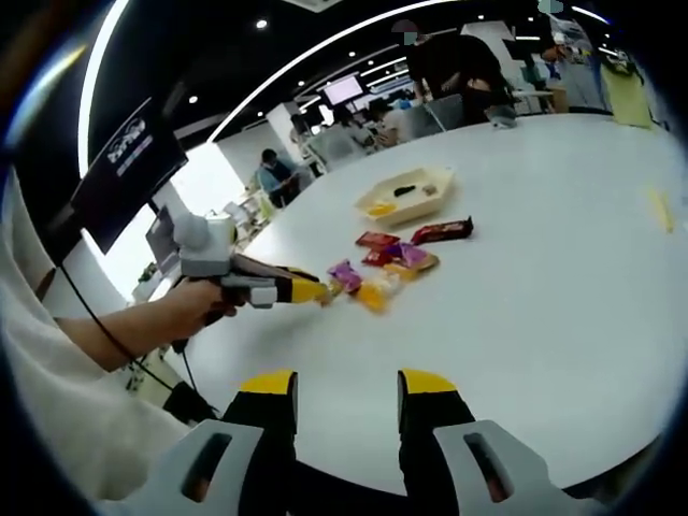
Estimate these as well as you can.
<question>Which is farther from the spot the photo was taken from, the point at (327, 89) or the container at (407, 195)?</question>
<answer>point at (327, 89)</answer>
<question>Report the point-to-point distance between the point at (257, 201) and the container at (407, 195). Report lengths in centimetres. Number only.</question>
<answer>400.5</answer>
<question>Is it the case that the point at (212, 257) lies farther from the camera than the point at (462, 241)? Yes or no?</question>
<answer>No</answer>
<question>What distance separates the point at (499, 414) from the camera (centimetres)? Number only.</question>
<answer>11.3</answer>
